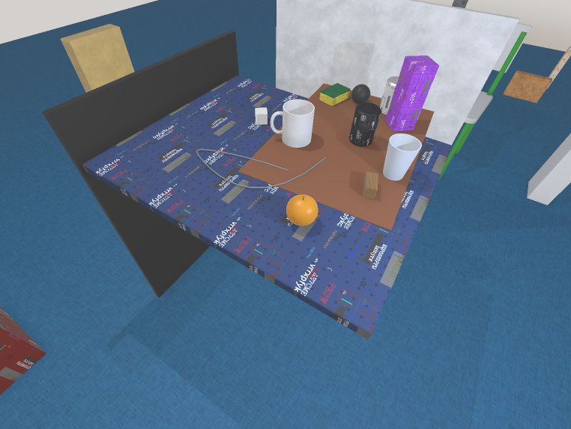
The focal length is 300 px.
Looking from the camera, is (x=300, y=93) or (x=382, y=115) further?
(x=300, y=93)

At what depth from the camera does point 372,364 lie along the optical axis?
1271 millimetres

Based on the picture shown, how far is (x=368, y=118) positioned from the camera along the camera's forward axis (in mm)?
848

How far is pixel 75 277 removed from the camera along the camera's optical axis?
1485 millimetres

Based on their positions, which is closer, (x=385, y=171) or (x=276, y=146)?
(x=385, y=171)

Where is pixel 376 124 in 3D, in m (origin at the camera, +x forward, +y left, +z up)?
(0.873, -0.266, 0.264)

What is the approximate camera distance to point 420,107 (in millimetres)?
932

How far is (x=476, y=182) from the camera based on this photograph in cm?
206.5

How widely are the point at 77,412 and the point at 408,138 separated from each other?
4.892ft

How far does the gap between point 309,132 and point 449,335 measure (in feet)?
3.74

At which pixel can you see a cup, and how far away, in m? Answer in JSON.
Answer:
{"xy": [399, 157], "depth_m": 0.759}

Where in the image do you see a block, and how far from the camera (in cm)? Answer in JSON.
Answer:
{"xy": [370, 185], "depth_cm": 76.1}

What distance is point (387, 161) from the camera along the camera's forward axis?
801 mm

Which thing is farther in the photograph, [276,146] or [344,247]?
[276,146]

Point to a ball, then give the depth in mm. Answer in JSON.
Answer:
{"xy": [360, 94], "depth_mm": 1050}

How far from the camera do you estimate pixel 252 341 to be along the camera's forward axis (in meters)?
1.31

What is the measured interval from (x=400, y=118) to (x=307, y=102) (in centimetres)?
30.7

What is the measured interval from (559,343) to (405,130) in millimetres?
1247

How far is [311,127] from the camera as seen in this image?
88.7cm

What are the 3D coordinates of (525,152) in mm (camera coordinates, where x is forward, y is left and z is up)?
(2315, -1841, 476)
